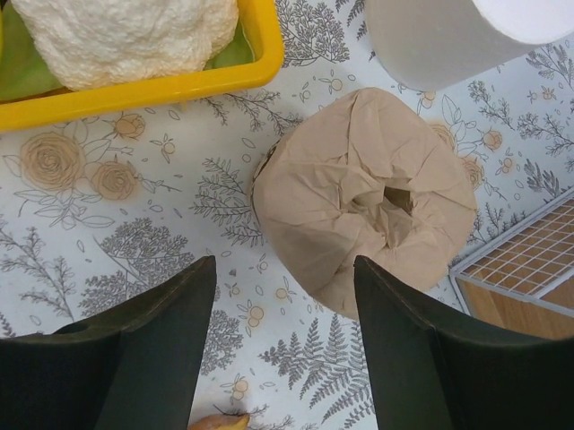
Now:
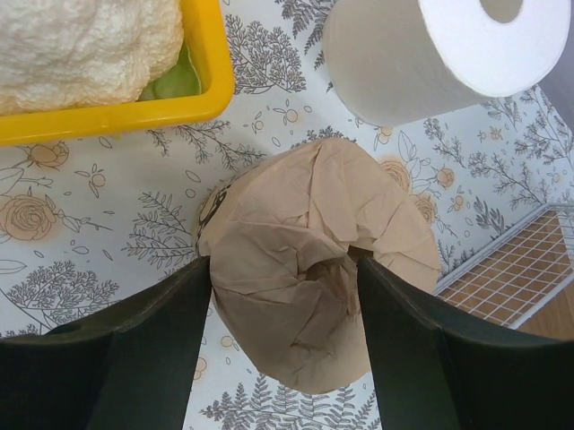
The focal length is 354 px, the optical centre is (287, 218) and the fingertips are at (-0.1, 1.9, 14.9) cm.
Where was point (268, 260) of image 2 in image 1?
[313, 196]
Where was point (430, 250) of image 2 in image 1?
[466, 191]
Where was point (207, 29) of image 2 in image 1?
[259, 4]
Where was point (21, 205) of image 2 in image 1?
[110, 170]
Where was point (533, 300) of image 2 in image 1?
out of view
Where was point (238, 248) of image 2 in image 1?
[287, 186]
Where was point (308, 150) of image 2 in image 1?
[346, 99]
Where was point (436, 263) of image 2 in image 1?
[473, 205]
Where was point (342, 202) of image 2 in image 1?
[377, 143]
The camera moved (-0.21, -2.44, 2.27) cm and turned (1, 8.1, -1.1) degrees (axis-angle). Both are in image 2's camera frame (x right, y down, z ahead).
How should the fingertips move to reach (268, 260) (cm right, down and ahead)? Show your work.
In image 1: (313, 196)
Lens distortion: small
Without the rotation = (313, 196) rotated by (-1, -8.1, 1.1) degrees = (263, 202)
Shift in y = 202 − 260 = -58 px
Pixels from centre = 202 − 218 = -16 px
Depth = (focal length × move down − pixels from centre × move ahead) ÷ shift = (354 × (-2.44) − (-16) × 2.27) ÷ (-58) = (-863.76 − (-36.32)) ÷ (-58) = -827.44 ÷ (-58) = 14.3 cm
Right of the camera = (x − centre x) × depth ÷ focal length = (268 − 287) × 14.3 ÷ 354 = -0.8 cm
Down from the camera = (y − centre y) × depth ÷ focal length = (260 − 218) × 14.3 ÷ 354 = 1.7 cm
From the fingertips = (right, down, depth) − fingertips = (-0.8, 1.7, 14.3) − (-0.1, 1.9, 14.9) = (-0.7, -0.2, -0.6) cm
Between the fingers? yes
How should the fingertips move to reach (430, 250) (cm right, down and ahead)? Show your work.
In image 1: (466, 191)
Lens distortion: small
Without the rotation = (466, 191) rotated by (-1, -8.1, 1.1) degrees = (407, 201)
Shift in y = 201 − 250 = -49 px
Pixels from centre = 201 − 218 = -17 px
Depth = (focal length × move down − pixels from centre × move ahead) ÷ shift = (354 × (-2.44) − (-17) × 2.27) ÷ (-49) = (-863.76 − (-38.59)) ÷ (-49) = -825.17 ÷ (-49) = 16.8 cm
Right of the camera = (x − centre x) × depth ÷ focal length = (430 − 287) × 16.8 ÷ 354 = 6.8 cm
Down from the camera = (y − centre y) × depth ÷ focal length = (250 − 218) × 16.8 ÷ 354 = 1.5 cm
From the fingertips = (right, down, depth) − fingertips = (6.8, 1.5, 16.8) − (-0.1, 1.9, 14.9) = (6.9, -0.4, 1.9) cm
Between the fingers? no
